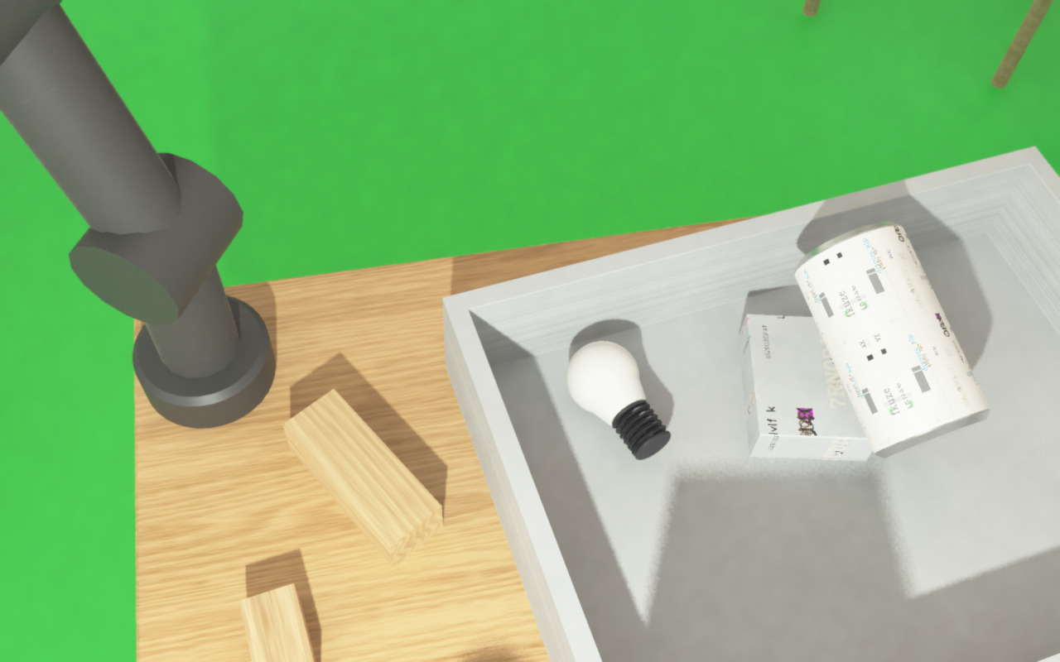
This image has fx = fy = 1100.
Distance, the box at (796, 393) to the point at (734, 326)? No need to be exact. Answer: 76 millimeters
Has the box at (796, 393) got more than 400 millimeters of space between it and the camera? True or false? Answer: true
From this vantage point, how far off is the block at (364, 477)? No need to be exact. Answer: 611 millimeters
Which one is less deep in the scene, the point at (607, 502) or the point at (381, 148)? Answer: the point at (607, 502)
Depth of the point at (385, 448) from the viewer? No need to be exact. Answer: 621 millimeters
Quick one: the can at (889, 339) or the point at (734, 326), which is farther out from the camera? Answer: the point at (734, 326)
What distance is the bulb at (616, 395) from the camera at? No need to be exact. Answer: 637 millimeters
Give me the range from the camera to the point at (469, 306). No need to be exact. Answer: 624 millimeters
